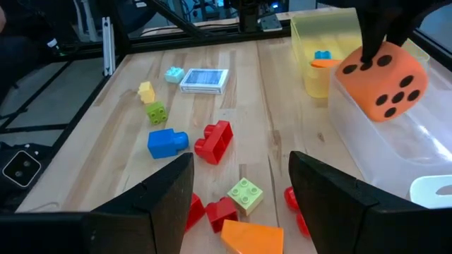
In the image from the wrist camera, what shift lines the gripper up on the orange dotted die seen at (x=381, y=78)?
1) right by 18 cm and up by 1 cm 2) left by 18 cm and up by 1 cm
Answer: 1
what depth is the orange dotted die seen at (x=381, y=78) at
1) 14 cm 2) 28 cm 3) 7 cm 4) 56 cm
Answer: 2
